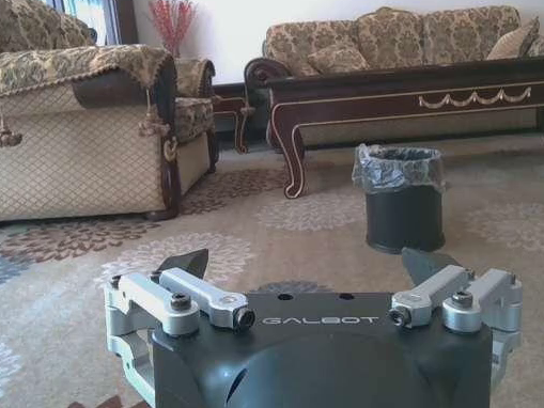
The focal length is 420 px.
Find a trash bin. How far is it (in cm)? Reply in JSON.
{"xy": [401, 178], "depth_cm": 109.2}
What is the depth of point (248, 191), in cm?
198.8
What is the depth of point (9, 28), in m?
1.635
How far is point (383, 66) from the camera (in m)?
3.265
